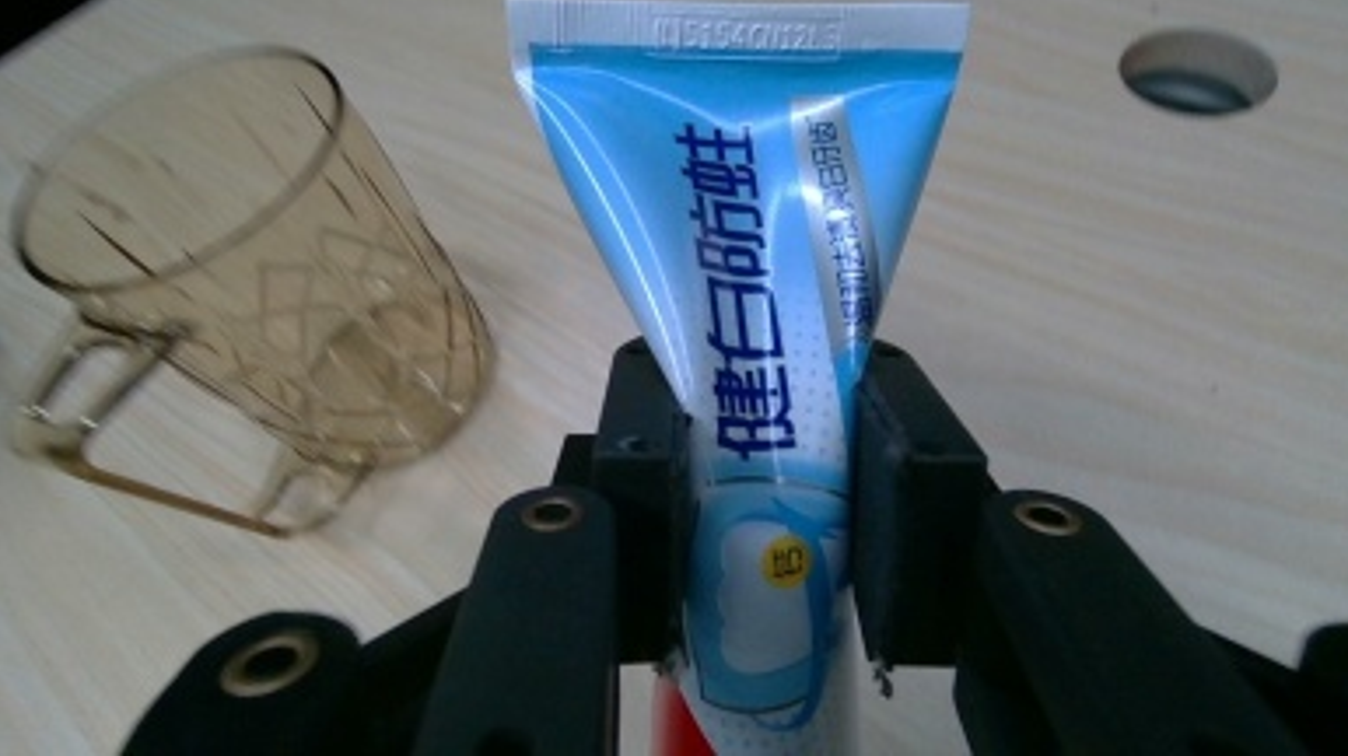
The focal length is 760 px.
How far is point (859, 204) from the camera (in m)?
0.09
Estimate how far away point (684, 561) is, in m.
0.08
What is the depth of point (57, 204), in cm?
17.9
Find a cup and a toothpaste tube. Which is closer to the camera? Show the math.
Cup: at (257, 295), depth ≈ 16.8 cm
Toothpaste tube: at (740, 117), depth ≈ 8.5 cm
Comparison: 8.5 < 16.8
Closer to the camera: toothpaste tube
